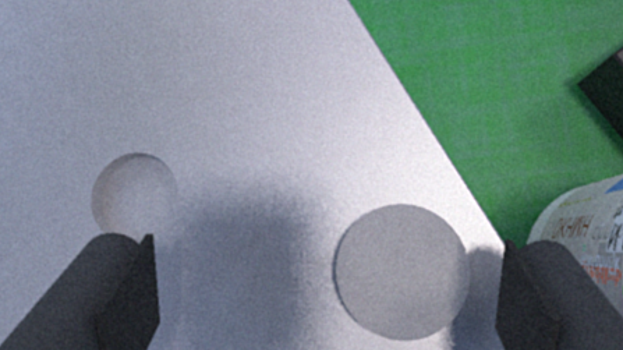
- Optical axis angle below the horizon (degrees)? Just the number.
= 80
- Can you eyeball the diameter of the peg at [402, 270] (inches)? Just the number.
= 1.2
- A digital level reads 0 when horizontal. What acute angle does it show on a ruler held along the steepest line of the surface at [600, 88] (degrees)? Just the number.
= 90
